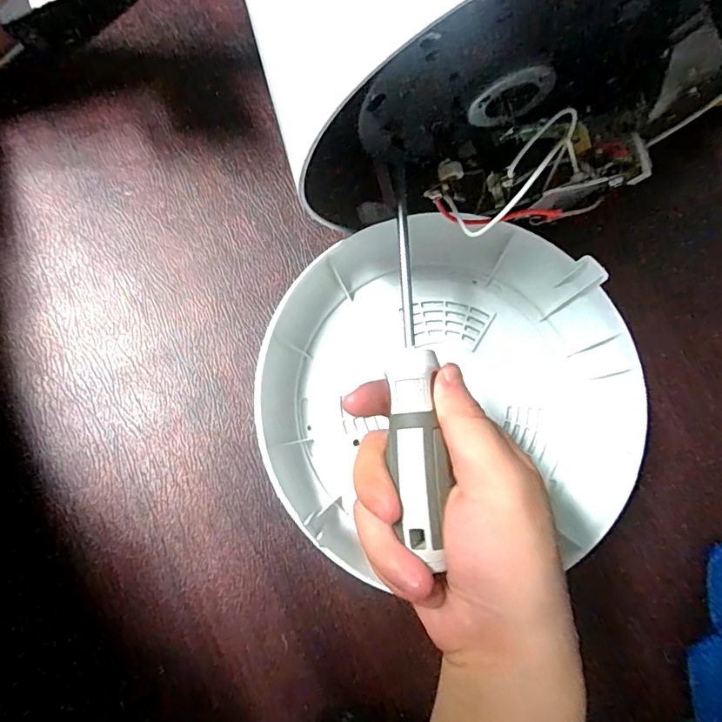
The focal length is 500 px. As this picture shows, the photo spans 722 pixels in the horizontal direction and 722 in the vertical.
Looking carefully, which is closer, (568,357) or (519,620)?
(519,620)

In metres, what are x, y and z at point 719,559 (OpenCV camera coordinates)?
(0.205, 0.114, 0.287)

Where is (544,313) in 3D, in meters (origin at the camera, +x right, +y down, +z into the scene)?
(0.114, -0.029, 0.310)

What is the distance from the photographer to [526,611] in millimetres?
171

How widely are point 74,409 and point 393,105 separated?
0.782ft

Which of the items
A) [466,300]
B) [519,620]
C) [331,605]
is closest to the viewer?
[519,620]

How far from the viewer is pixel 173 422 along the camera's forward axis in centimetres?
29.2

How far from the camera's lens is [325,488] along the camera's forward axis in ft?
0.916

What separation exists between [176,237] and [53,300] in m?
0.082

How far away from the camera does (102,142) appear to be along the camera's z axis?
32.6 cm

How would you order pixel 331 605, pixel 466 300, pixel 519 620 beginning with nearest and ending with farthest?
pixel 519 620, pixel 331 605, pixel 466 300

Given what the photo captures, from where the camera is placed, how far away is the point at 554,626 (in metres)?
0.171

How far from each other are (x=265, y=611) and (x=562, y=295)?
249 mm

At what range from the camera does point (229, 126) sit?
13.10 inches

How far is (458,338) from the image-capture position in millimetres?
302

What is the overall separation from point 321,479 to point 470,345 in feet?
0.386

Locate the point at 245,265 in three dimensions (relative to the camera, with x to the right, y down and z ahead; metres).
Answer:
(-0.072, -0.060, 0.314)

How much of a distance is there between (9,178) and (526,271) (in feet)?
1.094

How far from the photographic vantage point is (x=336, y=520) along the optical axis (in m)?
0.270

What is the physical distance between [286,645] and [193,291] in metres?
0.210

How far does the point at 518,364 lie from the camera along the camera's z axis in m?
0.301

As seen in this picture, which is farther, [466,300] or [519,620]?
[466,300]

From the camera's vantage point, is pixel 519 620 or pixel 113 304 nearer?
pixel 519 620
